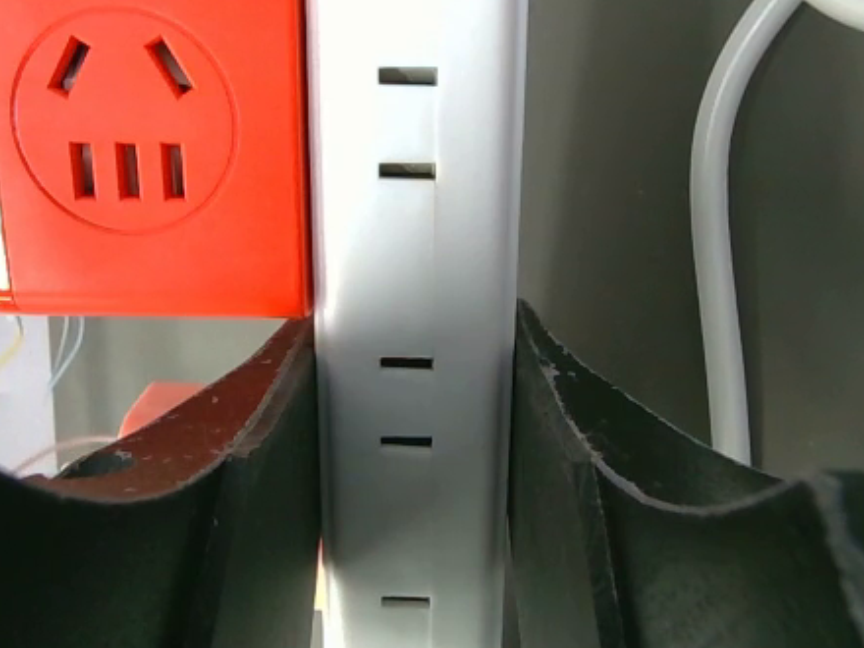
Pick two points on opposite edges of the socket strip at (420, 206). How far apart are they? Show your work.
Real span ≈ 2.8 cm
Opposite edges: (317, 206), (517, 206)
Apparent span = 517 − 317 = 200 px
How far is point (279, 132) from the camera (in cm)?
10.6
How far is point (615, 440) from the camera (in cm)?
8.6
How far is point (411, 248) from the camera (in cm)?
10.9
